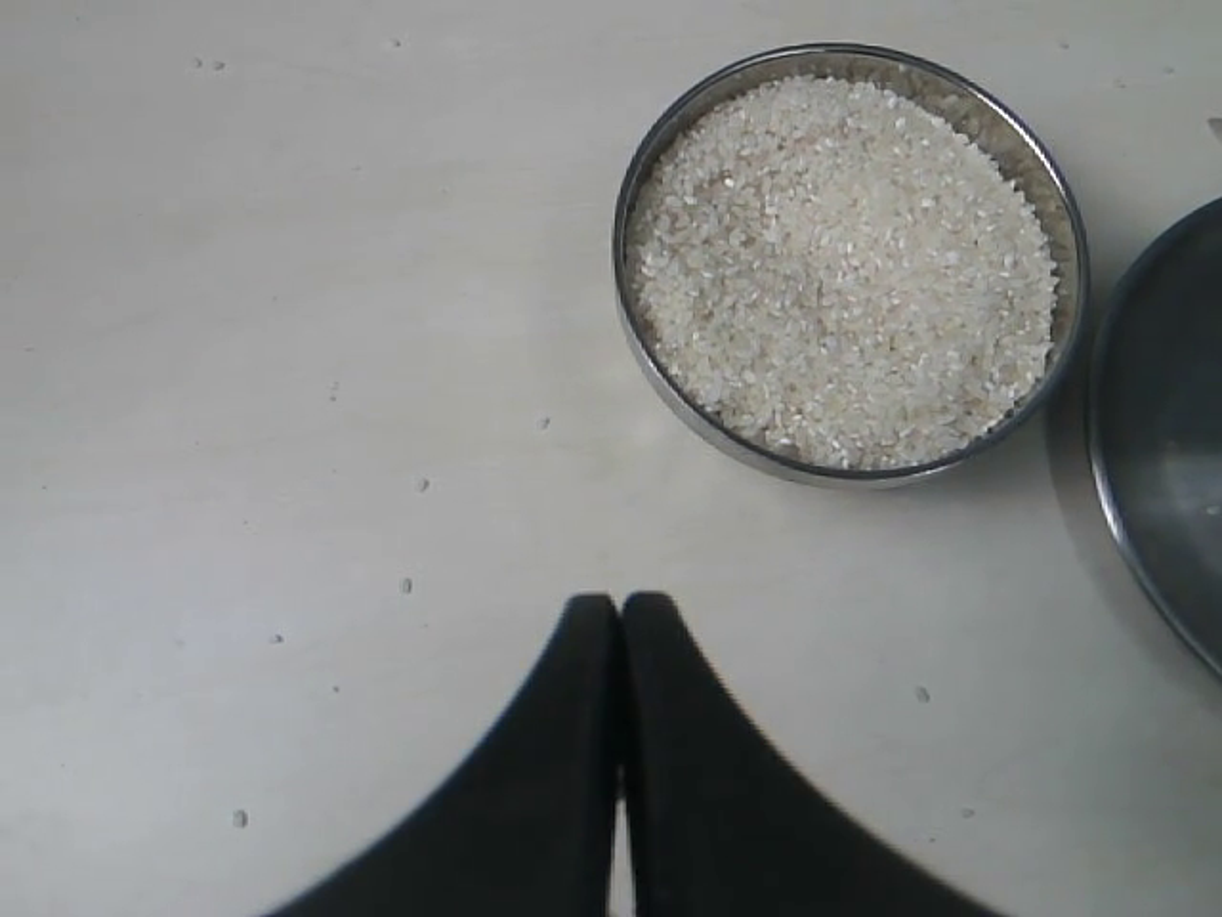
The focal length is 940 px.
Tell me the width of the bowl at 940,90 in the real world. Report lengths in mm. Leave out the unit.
138
